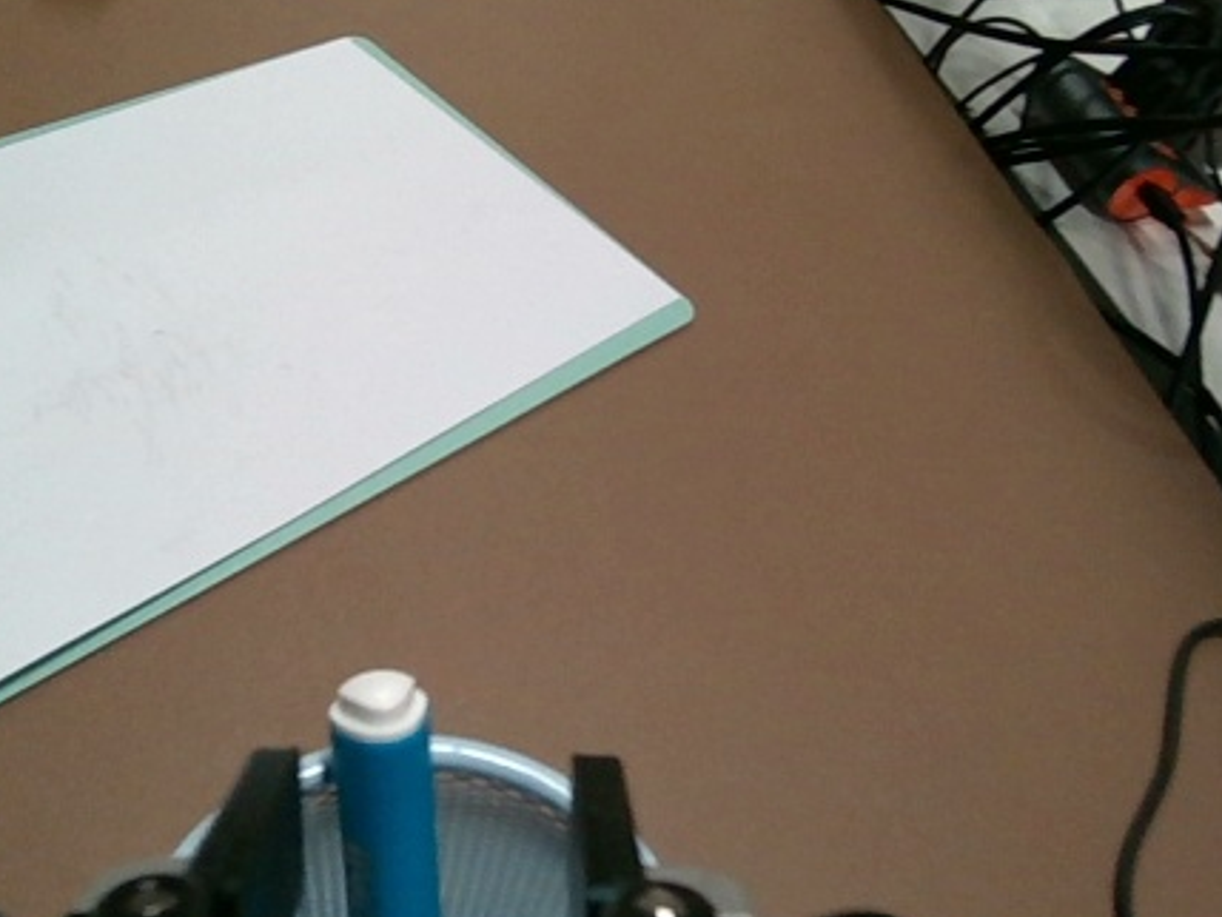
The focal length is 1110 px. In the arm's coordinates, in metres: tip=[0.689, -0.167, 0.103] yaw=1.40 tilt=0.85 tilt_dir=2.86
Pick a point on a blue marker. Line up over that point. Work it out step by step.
Blue marker: at (383, 710)
Spot straight below the gripper: (441, 819)
Error right in the picture ≈ -0.009 m
Error up in the picture ≈ 0.007 m
Picture right, in the arm's axes = (cos(yaw), sin(yaw)) = (cos(1.40), sin(1.40)) = (0.170, 0.985)
Picture up, in the arm's axes = (-sin(yaw), cos(yaw)) = (-0.985, 0.170)
Move = error right · picture right + error up · picture up = -0.009 · (0.170, 0.985) + 0.007 · (-0.985, 0.170) = (-0.008, -0.008) m
New position = tip + move = (0.689, -0.167) + (-0.008, -0.008) = (0.681, -0.175) m
Length of the move = √((-0.008)² + (-0.008)²) = 0.011 m
Already lined up (within 0.02 m)? 0.011 < 0.02, so yes
